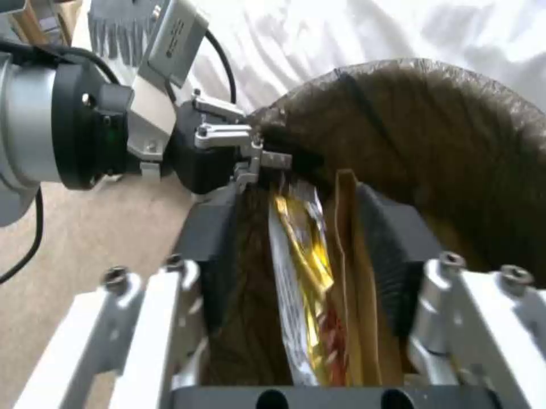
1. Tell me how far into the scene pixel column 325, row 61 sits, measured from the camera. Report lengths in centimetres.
45.1 centimetres
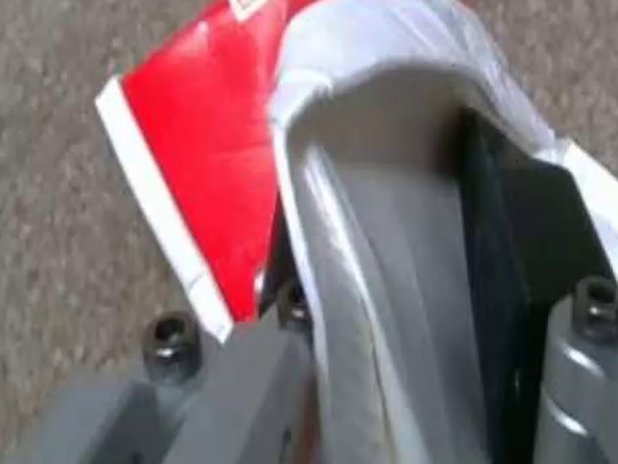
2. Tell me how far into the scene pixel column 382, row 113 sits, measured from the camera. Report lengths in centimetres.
11.8 centimetres
